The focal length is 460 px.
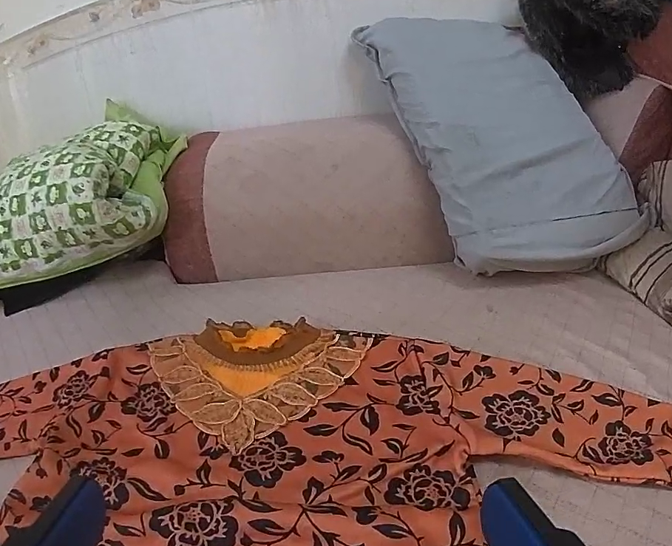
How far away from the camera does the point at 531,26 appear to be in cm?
81.0

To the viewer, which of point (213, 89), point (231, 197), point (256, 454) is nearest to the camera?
point (256, 454)

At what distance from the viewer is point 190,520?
0.315 meters

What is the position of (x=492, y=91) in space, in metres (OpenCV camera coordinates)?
(0.284, -0.332, 0.737)

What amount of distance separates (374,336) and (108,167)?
0.506 m

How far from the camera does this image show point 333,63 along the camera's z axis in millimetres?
952

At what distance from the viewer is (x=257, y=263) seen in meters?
0.796

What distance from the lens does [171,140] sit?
2.955ft

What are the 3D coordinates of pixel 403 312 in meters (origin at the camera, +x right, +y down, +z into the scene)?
(0.098, 0.057, 0.656)

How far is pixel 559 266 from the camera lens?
666 mm

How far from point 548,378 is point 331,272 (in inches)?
16.66

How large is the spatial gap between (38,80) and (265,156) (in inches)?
26.85

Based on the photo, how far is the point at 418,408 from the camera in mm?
460

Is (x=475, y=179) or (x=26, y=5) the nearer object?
(x=475, y=179)

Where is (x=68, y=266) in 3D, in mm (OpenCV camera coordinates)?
(-456, -25, 683)

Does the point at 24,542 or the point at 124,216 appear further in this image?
the point at 124,216

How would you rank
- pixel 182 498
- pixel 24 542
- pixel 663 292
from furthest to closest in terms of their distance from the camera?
pixel 663 292, pixel 182 498, pixel 24 542

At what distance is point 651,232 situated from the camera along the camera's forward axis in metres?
0.667

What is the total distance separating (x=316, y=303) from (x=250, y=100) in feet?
1.841

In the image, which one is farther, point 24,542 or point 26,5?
point 26,5

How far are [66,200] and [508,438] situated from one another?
697mm

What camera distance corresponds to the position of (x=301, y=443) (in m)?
0.433

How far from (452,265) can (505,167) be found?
0.205 meters
